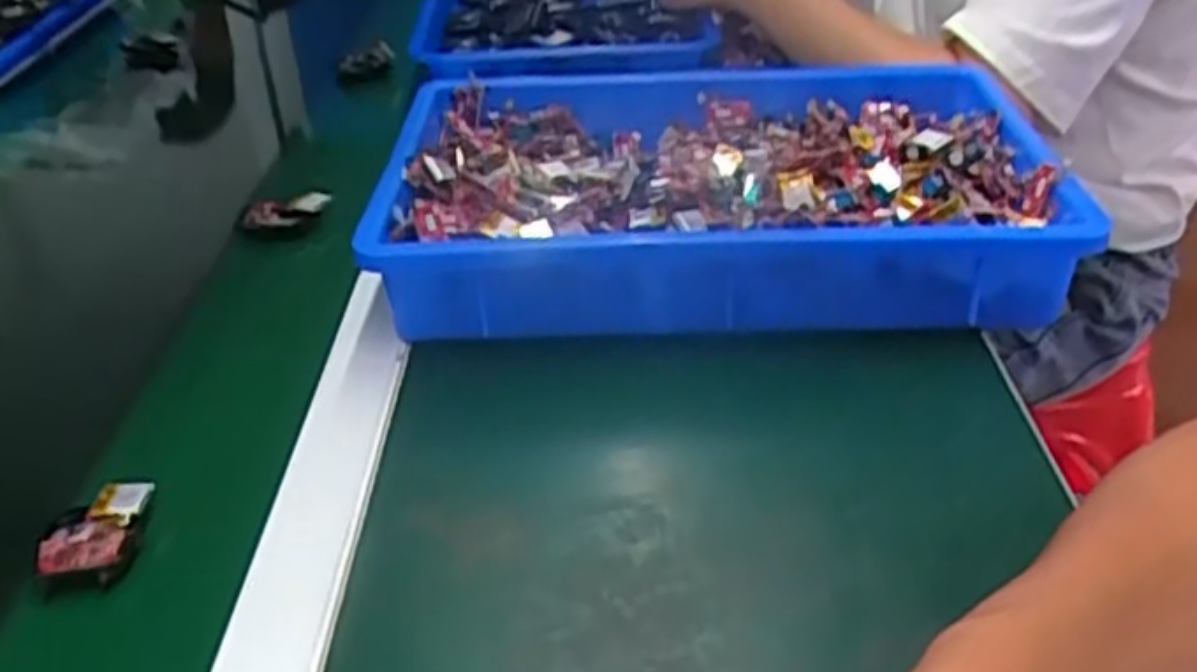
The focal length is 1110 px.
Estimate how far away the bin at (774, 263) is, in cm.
67.2
